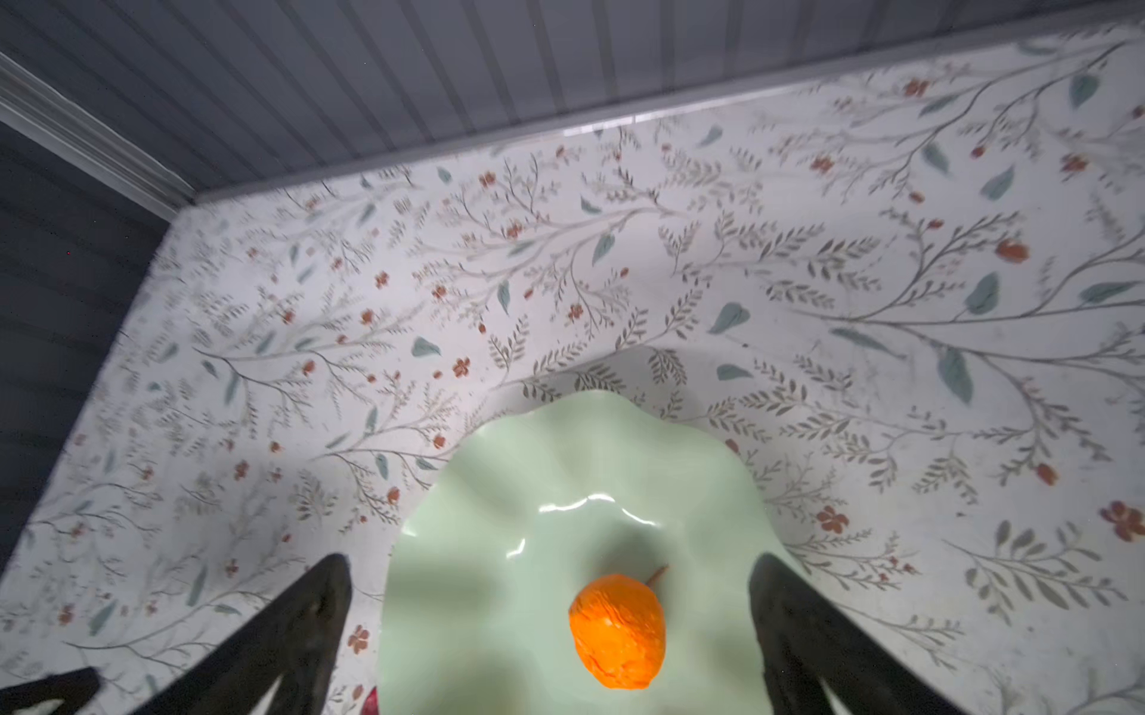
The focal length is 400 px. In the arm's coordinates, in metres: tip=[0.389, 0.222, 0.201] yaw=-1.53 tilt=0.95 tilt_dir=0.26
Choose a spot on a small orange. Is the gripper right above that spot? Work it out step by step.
Small orange: pixel (614, 612)
Going straight down, the gripper lands at: (633, 562)
Gap right in the image ≈ -0.006 m
Gap up in the image ≈ -0.021 m
Image right, in the arm's axes = (cos(yaw), sin(yaw)) = (cos(-1.53), sin(-1.53)) = (0.041, -0.999)
Image up, in the arm's axes = (-sin(yaw), cos(yaw)) = (0.999, 0.041)
Move = gap right × image right + gap up × image up = -0.006 × (0.041, -0.999) + (-0.021) × (0.999, 0.041) = (-0.021, 0.005) m
Goal = tip + move = (0.389, 0.222) + (-0.021, 0.005) = (0.368, 0.227) m
Distance to move = √((-0.021)² + 0.005²) = 0.022 m
Lined up (within 0.02 m)? 0.022 ≥ 0.02, so no
